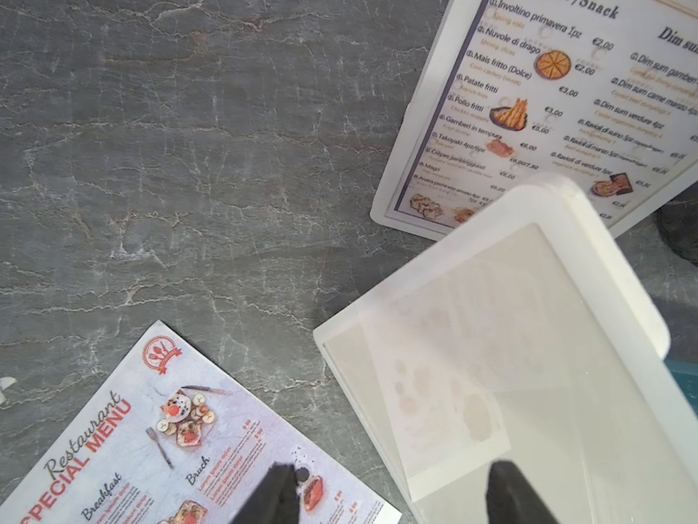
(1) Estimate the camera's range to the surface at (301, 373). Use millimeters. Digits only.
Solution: 292
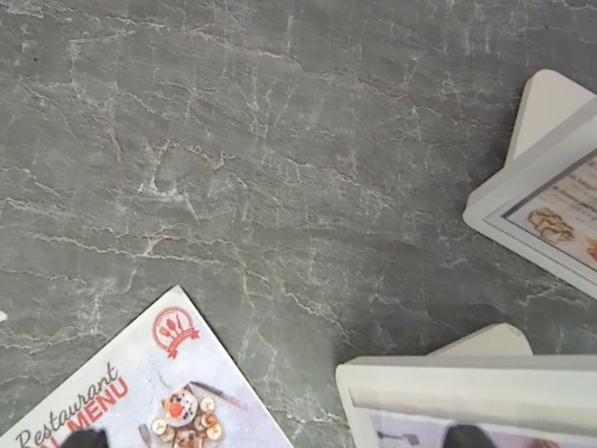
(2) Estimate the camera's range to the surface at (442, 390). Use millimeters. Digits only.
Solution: 231
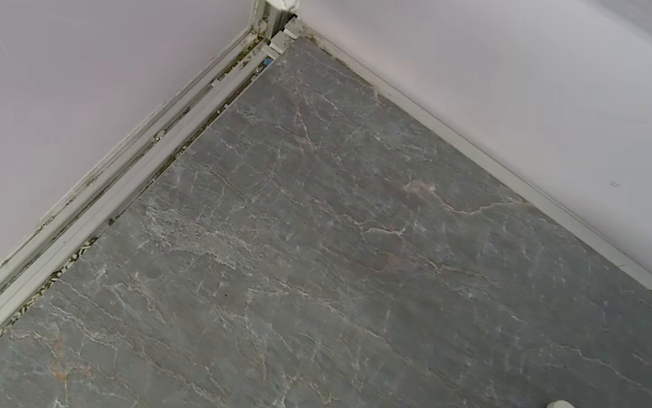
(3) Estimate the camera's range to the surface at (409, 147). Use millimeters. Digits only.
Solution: 519
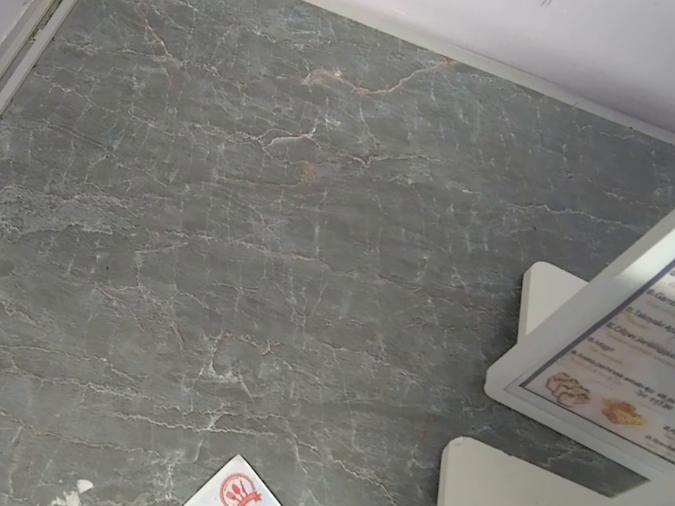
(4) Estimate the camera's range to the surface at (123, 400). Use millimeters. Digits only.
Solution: 274
